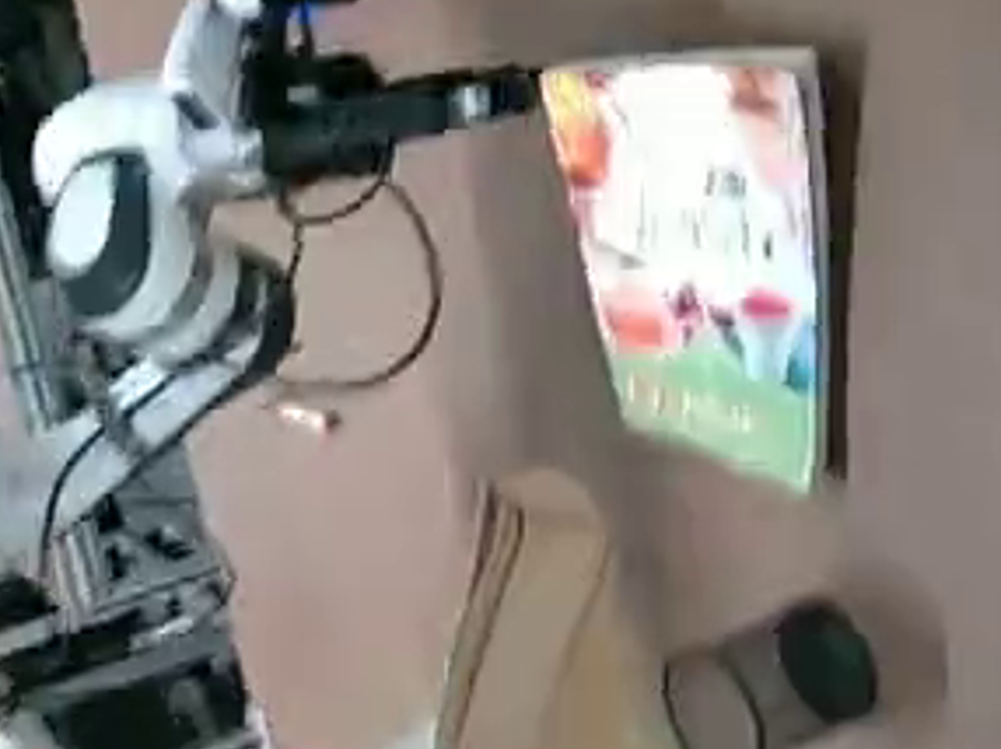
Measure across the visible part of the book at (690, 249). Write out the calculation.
Actual size ~ 24.3 cm
Opposite edges: (679, 52), (702, 451)
Apparent size = sqrt((702 - 679)**2 + (451 - 52)**2) = 400 px
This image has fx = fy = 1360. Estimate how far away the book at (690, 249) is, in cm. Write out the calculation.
Distance = focal length * actual size / apparent size = 1360 * 24.3 / 400 = 82.6 cm
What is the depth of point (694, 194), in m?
0.797
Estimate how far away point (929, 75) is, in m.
0.640
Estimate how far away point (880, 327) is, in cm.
71.9
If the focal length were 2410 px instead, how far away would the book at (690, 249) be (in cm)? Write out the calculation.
Distance = focal length * actual size / apparent size = 2410 * 24.3 / 400 = 146.4 cm
